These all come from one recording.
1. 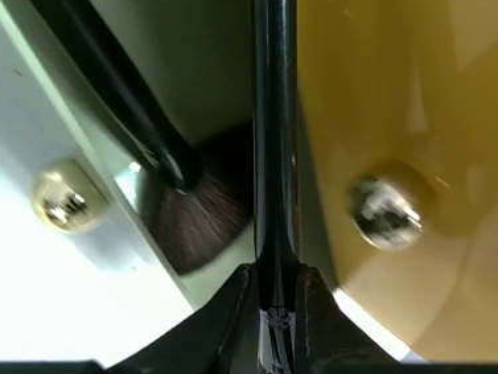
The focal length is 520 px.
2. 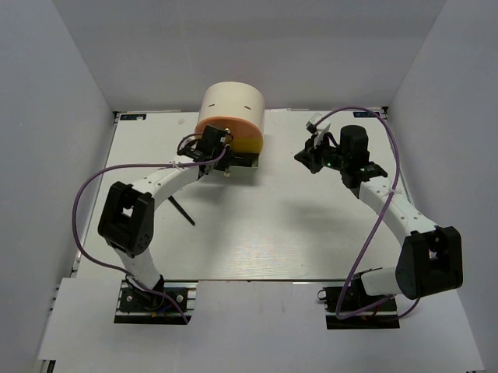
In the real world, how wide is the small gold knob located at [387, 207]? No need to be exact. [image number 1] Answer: 0.02 m
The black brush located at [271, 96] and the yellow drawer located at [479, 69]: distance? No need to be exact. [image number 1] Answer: 0.04 m
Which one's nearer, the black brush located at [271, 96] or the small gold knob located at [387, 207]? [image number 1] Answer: The black brush
